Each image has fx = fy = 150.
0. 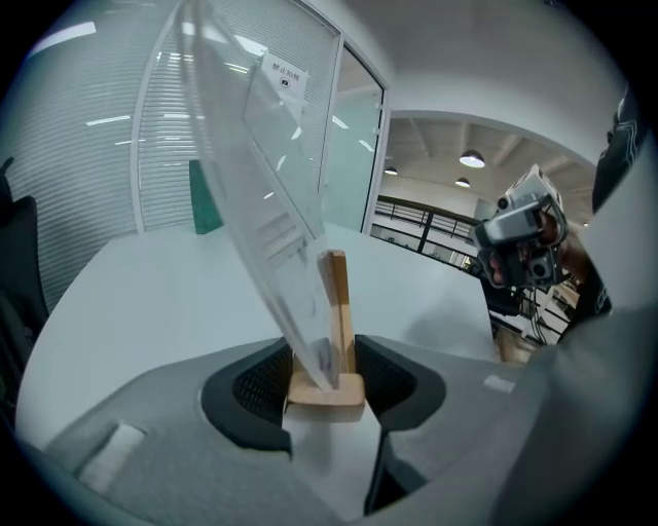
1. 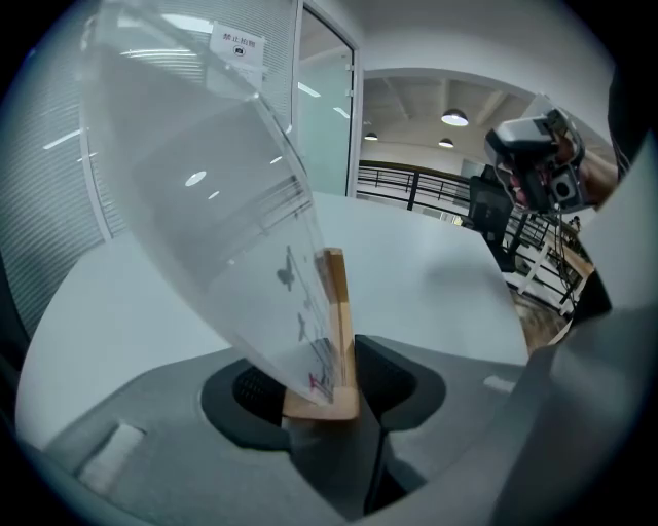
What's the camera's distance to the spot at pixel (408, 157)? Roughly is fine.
4.3m

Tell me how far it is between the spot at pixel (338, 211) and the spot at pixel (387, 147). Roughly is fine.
5.7m

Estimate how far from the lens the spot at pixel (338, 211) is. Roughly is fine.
0.4m

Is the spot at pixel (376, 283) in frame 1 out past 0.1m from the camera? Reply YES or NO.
YES

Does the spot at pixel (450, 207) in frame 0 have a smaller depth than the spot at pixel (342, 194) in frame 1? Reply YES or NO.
NO

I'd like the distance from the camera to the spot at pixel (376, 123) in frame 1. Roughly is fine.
3.9m

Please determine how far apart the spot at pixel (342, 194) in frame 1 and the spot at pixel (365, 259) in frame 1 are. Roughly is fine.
1.9m

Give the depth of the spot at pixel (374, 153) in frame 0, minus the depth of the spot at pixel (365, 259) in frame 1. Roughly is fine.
1.4m

